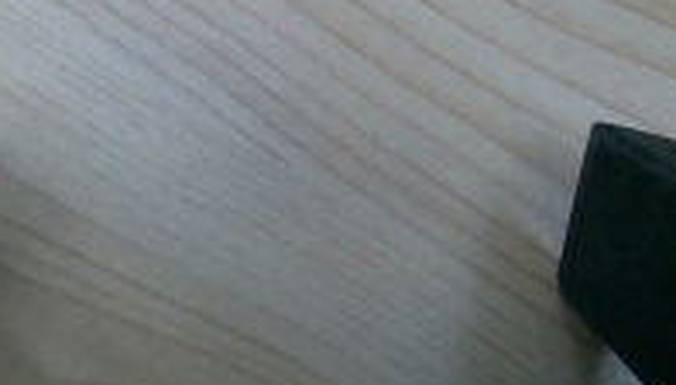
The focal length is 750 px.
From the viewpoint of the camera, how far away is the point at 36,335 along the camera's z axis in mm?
95

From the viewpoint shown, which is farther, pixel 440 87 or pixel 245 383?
pixel 440 87

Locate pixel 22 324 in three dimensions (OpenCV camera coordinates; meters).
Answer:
(-0.042, 0.018, 0.096)

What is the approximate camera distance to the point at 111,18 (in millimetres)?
115

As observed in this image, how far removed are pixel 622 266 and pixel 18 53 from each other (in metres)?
0.088

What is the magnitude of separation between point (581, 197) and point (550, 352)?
0.081 ft

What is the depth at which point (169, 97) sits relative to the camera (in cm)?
11.2

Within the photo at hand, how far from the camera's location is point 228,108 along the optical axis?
113mm

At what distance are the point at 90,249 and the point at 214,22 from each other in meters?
0.042

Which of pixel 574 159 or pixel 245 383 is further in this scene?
pixel 574 159

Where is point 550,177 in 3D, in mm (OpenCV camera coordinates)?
(30, -3, 117)

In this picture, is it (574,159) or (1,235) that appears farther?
(574,159)

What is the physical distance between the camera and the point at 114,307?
0.324 feet

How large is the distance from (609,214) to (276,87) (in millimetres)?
50

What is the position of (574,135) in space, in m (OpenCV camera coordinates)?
(0.035, -0.009, 0.121)

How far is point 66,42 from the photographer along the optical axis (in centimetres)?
11.2

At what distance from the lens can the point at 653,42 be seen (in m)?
0.130

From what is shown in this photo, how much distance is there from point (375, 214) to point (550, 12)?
0.048 meters

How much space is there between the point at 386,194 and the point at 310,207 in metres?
0.011

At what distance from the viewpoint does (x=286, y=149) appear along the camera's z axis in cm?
11.2

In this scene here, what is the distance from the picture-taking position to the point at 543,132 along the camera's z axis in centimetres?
12.0
